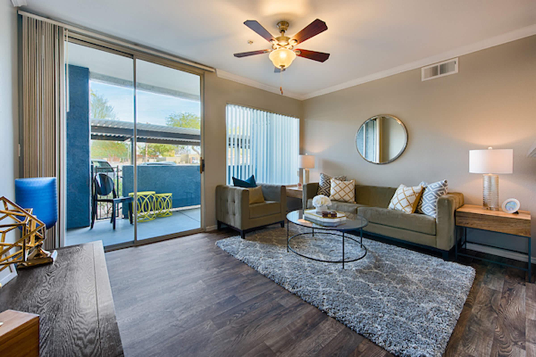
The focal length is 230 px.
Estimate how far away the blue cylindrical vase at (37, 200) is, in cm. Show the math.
Endpoints: (46, 177), (46, 229)
Actual size: about 35.5 cm
Size in pixels = 229 - 177 = 52 px
Depth = focal length * actual size / size in pixels = 230 * 35.5 / 52 = 157.0 cm
